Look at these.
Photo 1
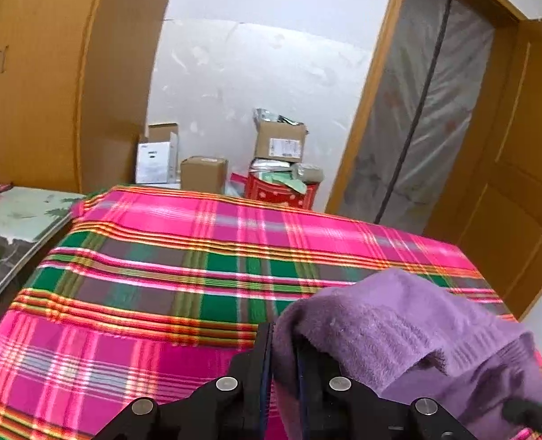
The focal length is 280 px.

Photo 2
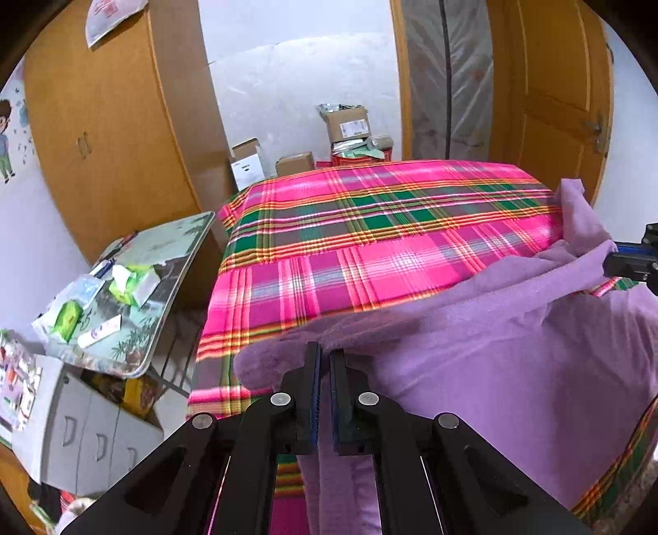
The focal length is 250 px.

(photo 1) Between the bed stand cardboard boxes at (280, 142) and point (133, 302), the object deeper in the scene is the bed stand cardboard boxes at (280, 142).
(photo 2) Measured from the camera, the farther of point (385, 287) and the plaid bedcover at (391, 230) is the plaid bedcover at (391, 230).
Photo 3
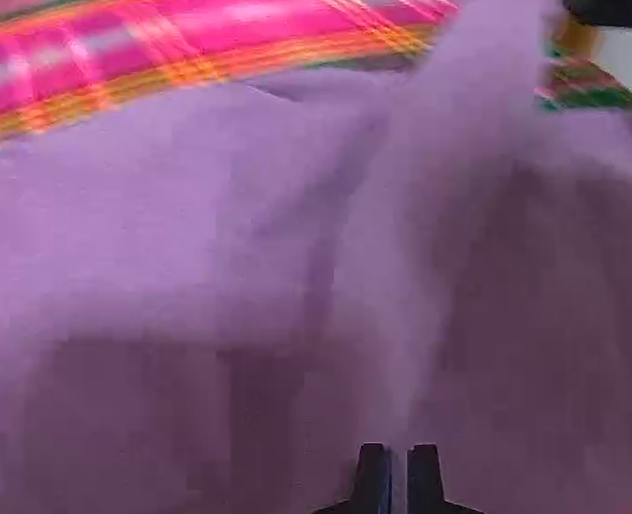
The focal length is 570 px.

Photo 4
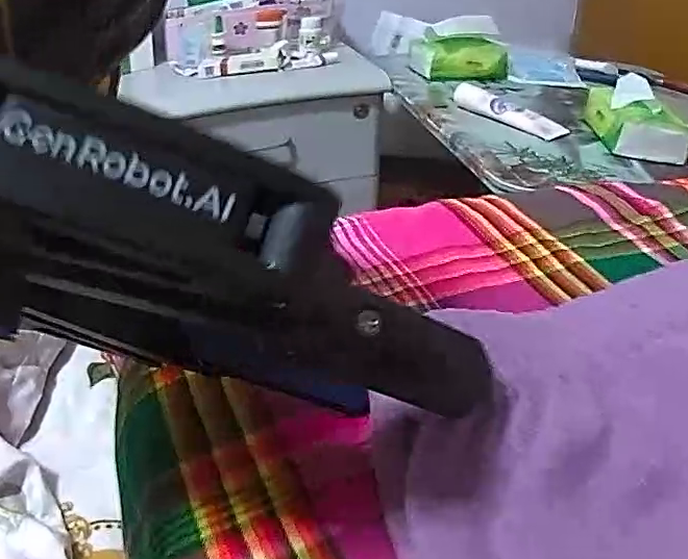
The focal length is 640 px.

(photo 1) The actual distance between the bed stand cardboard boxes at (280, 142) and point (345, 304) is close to 1.079 m.
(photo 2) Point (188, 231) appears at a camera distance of 0.708 m.
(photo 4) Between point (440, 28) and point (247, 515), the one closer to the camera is point (247, 515).
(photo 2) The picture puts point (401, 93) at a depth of 1.021 m.
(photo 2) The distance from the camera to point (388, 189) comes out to 0.457 m.
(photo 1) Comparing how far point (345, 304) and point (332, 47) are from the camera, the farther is point (332, 47).
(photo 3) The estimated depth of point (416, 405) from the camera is 0.158 m.
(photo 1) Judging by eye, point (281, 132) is 1.107 m from the camera.
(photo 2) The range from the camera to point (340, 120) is 1.035 m.
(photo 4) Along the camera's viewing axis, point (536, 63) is 1.036 m out.
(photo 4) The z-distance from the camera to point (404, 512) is 0.143 m.
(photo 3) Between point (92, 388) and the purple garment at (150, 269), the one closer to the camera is point (92, 388).
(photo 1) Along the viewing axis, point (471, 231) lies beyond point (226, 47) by 0.194 m.
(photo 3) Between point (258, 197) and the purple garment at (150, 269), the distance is 0.052 m.
